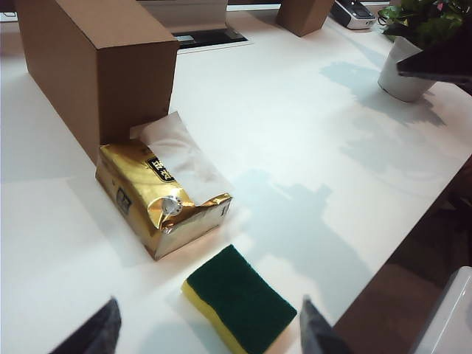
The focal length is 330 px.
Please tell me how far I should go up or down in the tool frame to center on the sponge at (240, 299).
down 19.3 centimeters
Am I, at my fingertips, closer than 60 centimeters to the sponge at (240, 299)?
yes
